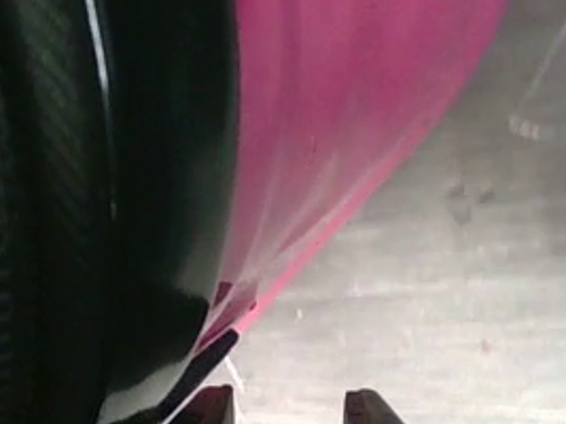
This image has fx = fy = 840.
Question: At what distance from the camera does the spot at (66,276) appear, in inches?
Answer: 2.9 inches.

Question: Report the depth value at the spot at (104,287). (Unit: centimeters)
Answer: 7.7 centimeters.

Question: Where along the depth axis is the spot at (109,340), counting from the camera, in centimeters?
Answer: 7.9 centimeters.

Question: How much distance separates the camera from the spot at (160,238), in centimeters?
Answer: 7.9 centimeters.

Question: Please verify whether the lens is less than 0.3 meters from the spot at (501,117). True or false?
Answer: True.

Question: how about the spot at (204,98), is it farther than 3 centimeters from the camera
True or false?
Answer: True.

